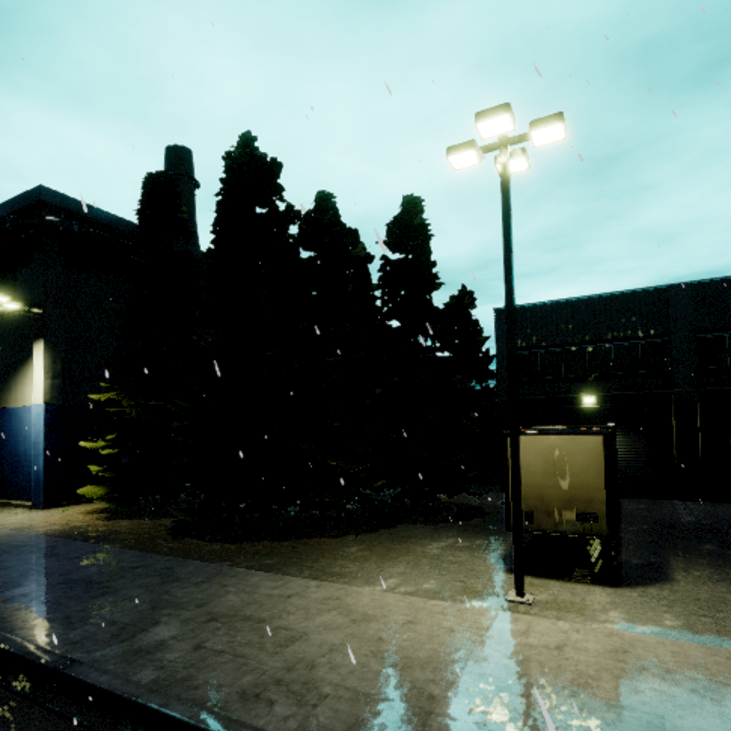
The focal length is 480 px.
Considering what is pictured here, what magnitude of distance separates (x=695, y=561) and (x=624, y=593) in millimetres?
3895

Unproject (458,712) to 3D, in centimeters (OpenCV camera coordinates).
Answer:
(115, 432, 568)

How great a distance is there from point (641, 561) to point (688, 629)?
4.59 m

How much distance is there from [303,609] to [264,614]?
766 mm

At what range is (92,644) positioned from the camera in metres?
7.51

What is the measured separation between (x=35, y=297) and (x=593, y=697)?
27828 millimetres

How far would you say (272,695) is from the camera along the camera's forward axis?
6.02m

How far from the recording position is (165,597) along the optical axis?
9733 millimetres

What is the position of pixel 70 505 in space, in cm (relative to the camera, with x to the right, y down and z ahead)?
(-1529, 729, 2358)

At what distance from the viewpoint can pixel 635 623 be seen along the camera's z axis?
878cm

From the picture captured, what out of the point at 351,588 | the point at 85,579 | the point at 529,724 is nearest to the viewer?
the point at 529,724

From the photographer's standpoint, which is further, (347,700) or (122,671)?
(122,671)

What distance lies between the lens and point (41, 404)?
23099 mm

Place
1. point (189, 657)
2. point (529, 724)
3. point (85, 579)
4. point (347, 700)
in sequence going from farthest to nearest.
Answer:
point (85, 579)
point (189, 657)
point (347, 700)
point (529, 724)

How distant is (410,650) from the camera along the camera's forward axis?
733 cm

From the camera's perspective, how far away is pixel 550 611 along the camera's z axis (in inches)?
368

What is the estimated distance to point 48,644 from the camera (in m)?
7.51

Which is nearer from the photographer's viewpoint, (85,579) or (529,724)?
(529,724)

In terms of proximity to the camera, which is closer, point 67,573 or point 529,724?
point 529,724

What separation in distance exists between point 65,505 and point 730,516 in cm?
2977

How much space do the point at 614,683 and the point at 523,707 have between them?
4.97 feet

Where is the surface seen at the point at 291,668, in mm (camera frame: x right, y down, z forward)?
(-1110, 4526, 6742)

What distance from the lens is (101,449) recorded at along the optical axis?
22322mm
